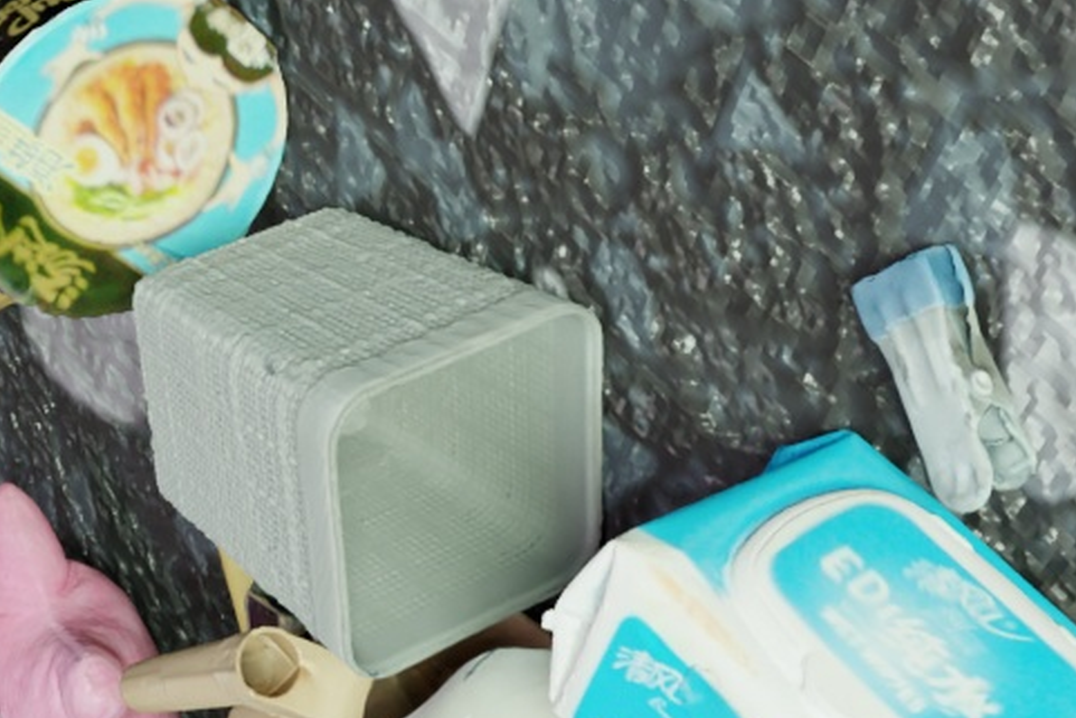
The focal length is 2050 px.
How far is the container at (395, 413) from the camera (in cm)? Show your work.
Edge pixels: (148, 433), (603, 433)
Real size ≈ 13.0 cm
Size in the image = 603 - 148 = 455 px
Depth = focal length · real size / size in the image = 2050 · 13.0 / 455 = 58.6 cm
